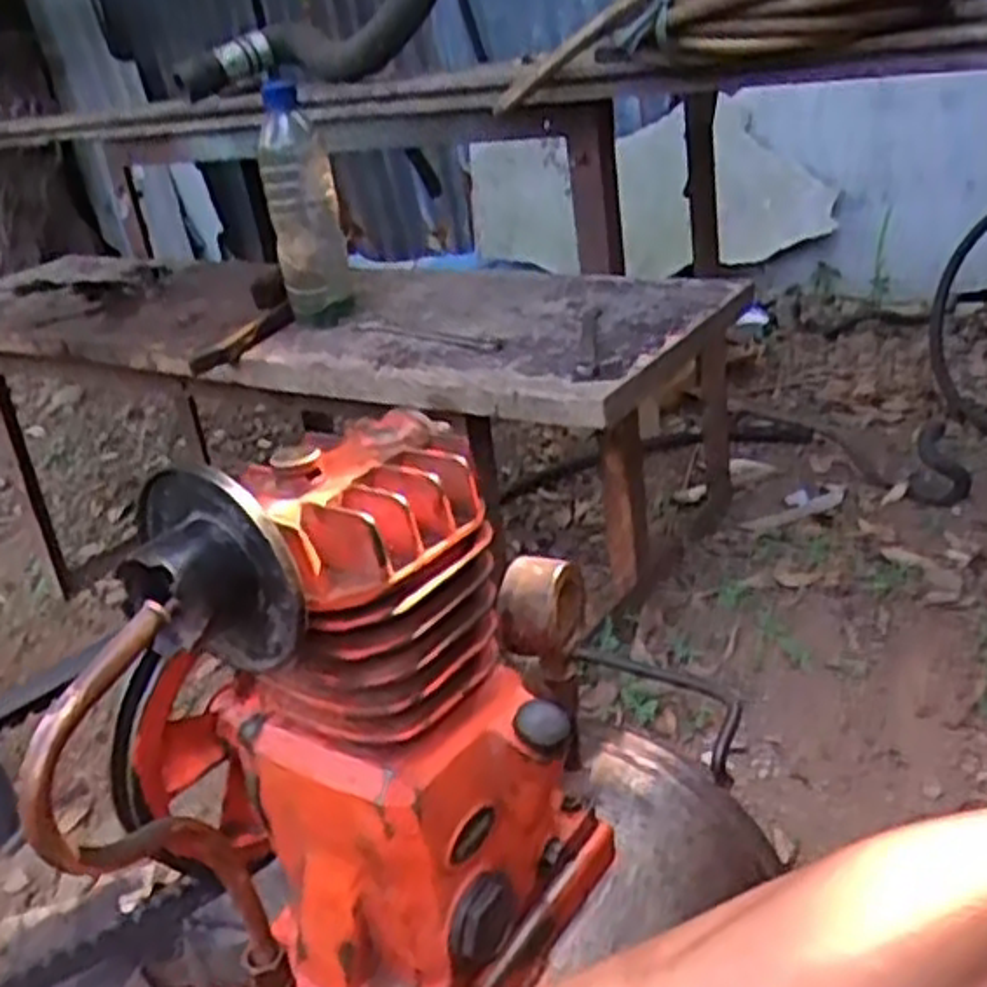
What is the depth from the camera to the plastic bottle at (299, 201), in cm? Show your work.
Edge pixels: (277, 77), (327, 326)
Real size across the line of sight ~ 23.6 cm
Size in pixels = sqrt((327 - 277)**2 + (326 - 77)**2) = 254 px
Focal length ~ 1040 px
Distance = focal length * real size / size in pixels = 1040 * 23.6 / 254 = 96.6 cm
